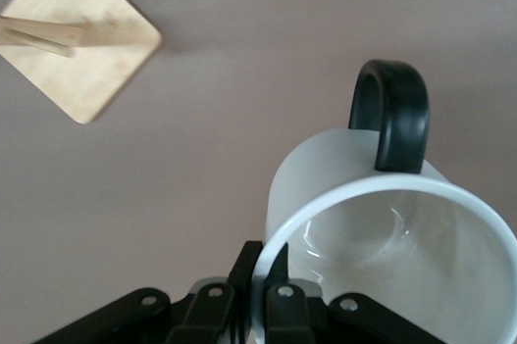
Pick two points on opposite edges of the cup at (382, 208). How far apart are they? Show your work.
Real span ≈ 8.3 cm
Edge pixels: (268, 203), (496, 214)
Span in pixels = sqrt((496 - 268)^2 + (214 - 203)^2) = 228 px
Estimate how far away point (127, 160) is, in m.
0.509
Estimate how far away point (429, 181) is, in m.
0.122
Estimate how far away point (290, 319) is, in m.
0.103
